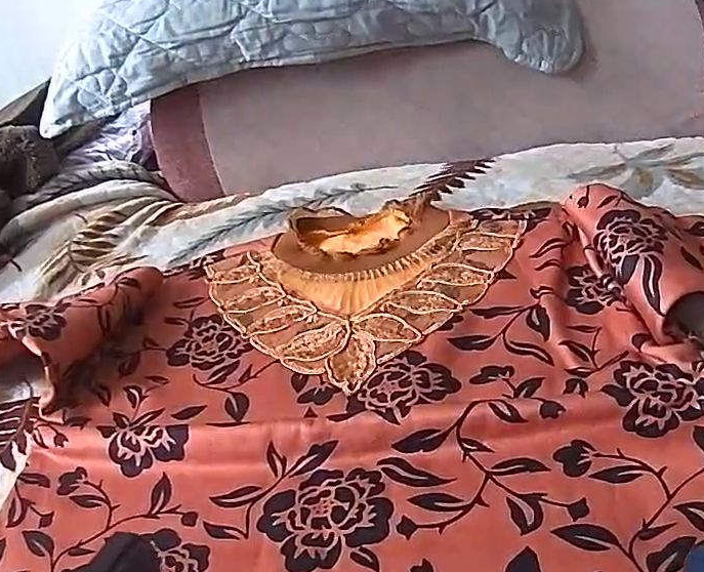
(1) Distance of the surface at (308, 245) from the lens, in millimetres?
Solution: From where the picture was taken, the surface at (308, 245) is about 562 millimetres away.
(2) Please estimate how far the surface at (304, 133) lies from the surface at (0, 395). (in millimetres)
Solution: The direct distance between the surface at (304, 133) and the surface at (0, 395) works out to 446 millimetres.
(3) In this photo, does the surface at (132, 146) lie less than 700 millimetres from the point the shot was taken from?
Solution: nope
(4) How far away from the viewer does the surface at (0, 395) sit, in millimetres?
Solution: In this image, the depth of the surface at (0, 395) is roughly 479 millimetres.
